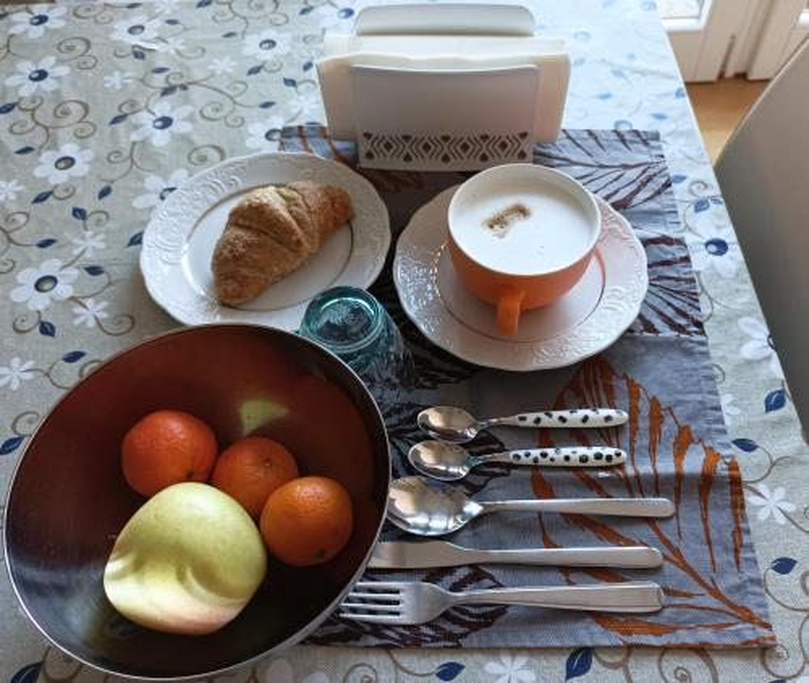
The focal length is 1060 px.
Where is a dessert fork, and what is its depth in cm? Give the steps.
Pixel: (440, 601)
Edges: (340, 607), (660, 594)
Apparent size = sqrt((660 - 340)**2 + (607 - 594)**2) = 320 px
Actual size ~ 20.4 cm
Depth = focal length * actual size / apparent size = 1060 * 20.4 / 320 = 67.6 cm
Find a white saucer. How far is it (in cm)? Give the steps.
Pixel: (536, 327)
Edges: (397, 288), (639, 308)
Apparent size = sqrt((639 - 397)**2 + (308 - 288)**2) = 243 px
Actual size ~ 18.1 cm
Depth = focal length * actual size / apparent size = 1060 * 18.1 / 243 = 79.0 cm
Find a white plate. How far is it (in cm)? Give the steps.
Pixel: (206, 224)
Edges: (141, 259), (387, 220)
Apparent size = sqrt((387 - 141)**2 + (259 - 220)**2) = 249 px
Actual size ~ 19.9 cm
Depth = focal length * actual size / apparent size = 1060 * 19.9 / 249 = 84.7 cm
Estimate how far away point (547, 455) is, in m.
0.726
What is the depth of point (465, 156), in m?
0.881
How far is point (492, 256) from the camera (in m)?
0.762
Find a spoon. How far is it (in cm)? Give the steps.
Pixel: (460, 510)
Edges: (389, 507), (673, 507)
Apparent size = 673 - 389 = 284 px
Actual size ~ 19.0 cm
Depth = focal length * actual size / apparent size = 1060 * 19.0 / 284 = 70.9 cm
